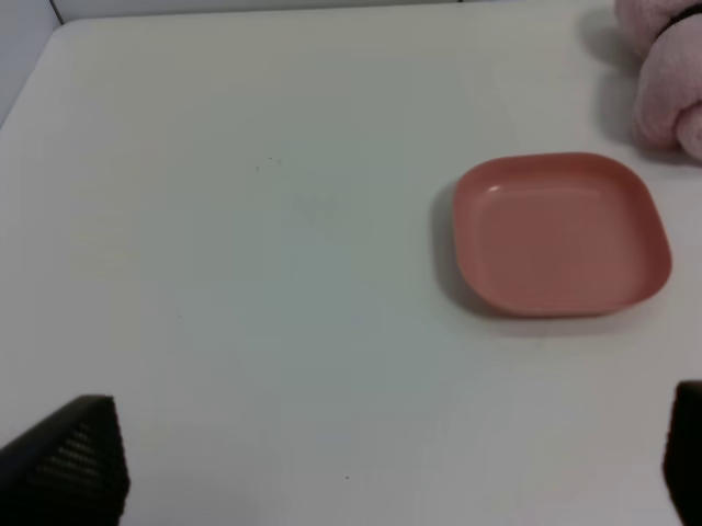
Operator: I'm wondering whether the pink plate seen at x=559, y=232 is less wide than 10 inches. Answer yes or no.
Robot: Yes.
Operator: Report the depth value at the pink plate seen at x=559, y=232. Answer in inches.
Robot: 18.0 inches.
